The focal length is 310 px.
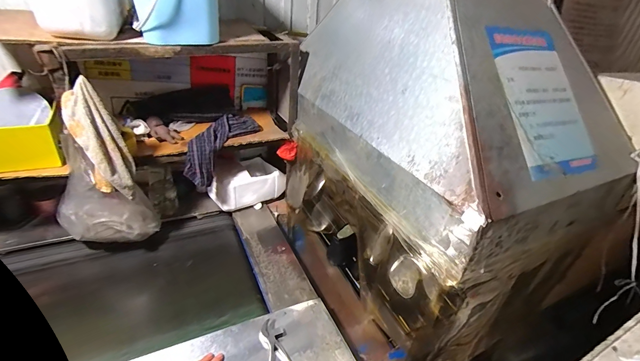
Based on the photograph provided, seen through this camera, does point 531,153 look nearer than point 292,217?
Yes

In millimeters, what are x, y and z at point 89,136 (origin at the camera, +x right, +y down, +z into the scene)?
(-526, -100, 699)

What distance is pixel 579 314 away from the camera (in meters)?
1.141

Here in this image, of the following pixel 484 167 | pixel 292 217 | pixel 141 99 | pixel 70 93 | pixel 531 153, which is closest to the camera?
pixel 484 167

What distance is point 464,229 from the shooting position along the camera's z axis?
501 millimetres

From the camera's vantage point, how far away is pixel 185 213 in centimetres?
106.8

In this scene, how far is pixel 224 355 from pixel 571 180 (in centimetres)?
77.3

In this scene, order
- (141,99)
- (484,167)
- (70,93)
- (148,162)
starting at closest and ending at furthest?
(484,167), (70,93), (148,162), (141,99)

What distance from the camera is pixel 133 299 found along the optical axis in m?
0.785

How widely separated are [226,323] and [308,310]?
0.200 meters

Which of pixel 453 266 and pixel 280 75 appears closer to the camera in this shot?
pixel 453 266

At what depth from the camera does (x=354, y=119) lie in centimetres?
73.6

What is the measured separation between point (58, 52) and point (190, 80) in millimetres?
409

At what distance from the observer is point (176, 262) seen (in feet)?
2.902

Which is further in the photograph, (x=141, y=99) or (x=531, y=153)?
(x=141, y=99)

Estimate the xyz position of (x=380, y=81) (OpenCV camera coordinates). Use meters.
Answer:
(0.136, -0.222, 0.687)

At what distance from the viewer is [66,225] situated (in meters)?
0.855

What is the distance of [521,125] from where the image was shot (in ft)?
1.778

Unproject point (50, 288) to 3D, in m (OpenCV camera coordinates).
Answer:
(-0.696, 0.278, 0.789)

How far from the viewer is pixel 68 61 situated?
664 millimetres

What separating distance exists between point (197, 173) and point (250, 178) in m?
0.212

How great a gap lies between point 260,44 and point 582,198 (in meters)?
0.833

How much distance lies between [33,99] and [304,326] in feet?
2.874
